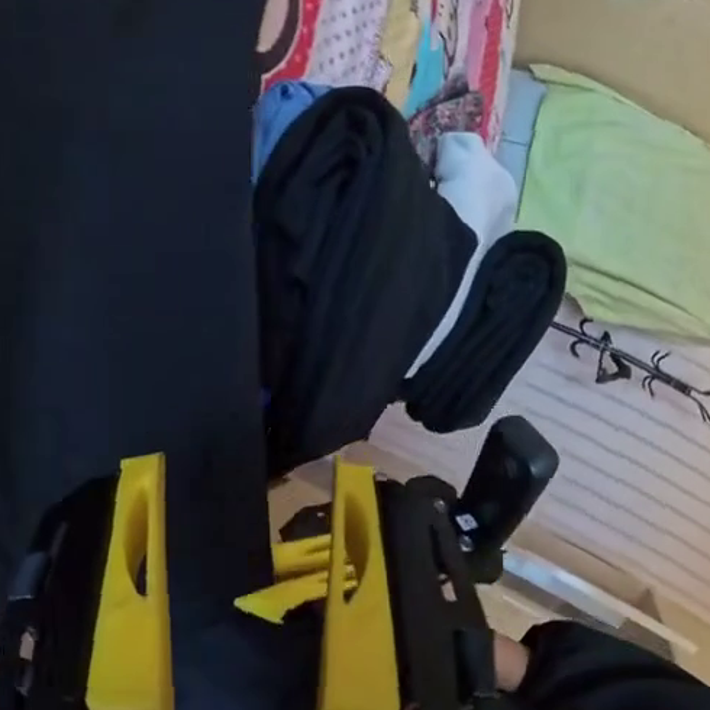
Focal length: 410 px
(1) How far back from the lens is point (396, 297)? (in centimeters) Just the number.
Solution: 32.6
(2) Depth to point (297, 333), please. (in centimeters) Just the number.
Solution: 31.4
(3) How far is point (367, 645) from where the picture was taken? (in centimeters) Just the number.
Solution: 6.3
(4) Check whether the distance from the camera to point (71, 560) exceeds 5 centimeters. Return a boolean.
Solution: true
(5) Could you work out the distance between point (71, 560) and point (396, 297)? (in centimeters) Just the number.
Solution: 29.0
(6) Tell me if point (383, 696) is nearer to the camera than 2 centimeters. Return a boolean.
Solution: false
